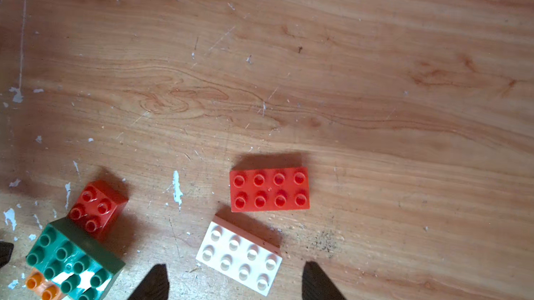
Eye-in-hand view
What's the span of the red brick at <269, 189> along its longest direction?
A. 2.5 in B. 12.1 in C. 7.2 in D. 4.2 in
A. 2.5 in
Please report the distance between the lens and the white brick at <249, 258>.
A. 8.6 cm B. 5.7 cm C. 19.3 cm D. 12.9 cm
C. 19.3 cm
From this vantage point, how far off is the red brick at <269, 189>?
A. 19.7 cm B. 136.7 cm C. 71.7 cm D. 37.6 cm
A. 19.7 cm
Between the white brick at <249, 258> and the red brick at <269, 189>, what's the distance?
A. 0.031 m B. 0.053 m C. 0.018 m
B. 0.053 m
